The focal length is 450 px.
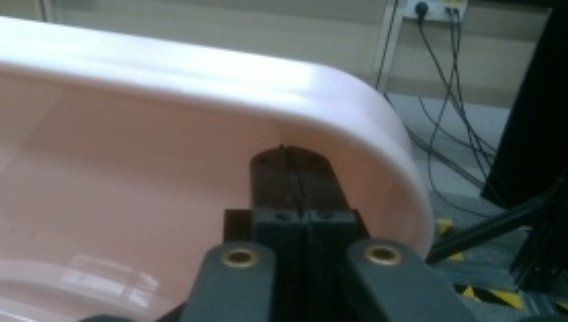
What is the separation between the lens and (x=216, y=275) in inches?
2.58

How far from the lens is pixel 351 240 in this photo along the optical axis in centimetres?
7.9

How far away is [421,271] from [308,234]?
1.9cm

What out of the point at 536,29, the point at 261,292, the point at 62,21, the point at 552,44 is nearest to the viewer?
the point at 261,292

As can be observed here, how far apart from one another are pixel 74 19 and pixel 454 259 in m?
1.437

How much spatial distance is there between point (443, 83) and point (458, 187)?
39.1 centimetres

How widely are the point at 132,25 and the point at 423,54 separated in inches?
37.67

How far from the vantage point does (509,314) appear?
3.862 feet

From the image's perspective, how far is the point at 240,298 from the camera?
0.061m

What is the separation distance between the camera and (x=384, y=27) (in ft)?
4.653

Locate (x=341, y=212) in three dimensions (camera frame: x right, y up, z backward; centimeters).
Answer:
(1.0, -0.9, -8.2)

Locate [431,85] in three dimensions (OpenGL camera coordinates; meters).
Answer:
(0.463, 0.241, -1.448)

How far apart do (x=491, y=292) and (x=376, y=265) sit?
1.316 metres

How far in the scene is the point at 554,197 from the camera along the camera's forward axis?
1.136 meters

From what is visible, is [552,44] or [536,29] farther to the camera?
[536,29]

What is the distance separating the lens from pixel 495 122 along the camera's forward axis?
1.507 m

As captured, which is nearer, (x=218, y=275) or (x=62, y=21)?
(x=218, y=275)

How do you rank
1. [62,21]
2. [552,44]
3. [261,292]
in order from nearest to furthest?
[261,292]
[552,44]
[62,21]

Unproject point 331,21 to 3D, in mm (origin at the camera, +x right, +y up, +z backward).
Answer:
(148, 445, -1430)

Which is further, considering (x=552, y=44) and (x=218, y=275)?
(x=552, y=44)

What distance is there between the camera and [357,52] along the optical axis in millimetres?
1477

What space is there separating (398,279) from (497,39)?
4.794 feet

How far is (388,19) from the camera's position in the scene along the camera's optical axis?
1404 millimetres
